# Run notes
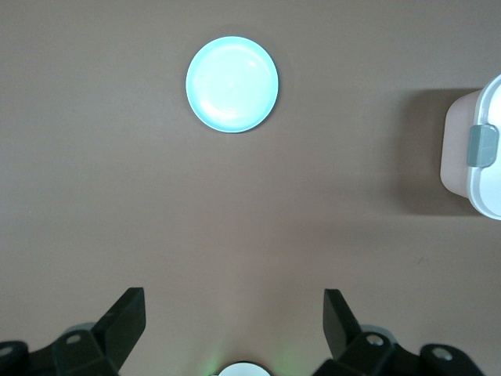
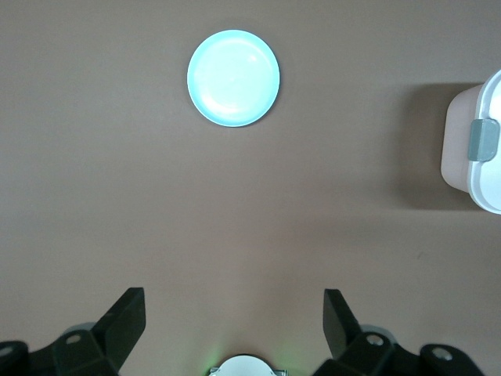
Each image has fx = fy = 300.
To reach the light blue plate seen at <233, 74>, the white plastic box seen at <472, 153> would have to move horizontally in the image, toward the left.
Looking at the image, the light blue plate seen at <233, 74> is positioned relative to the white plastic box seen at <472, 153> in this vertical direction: up.
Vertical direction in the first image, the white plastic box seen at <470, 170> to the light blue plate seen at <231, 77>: up.
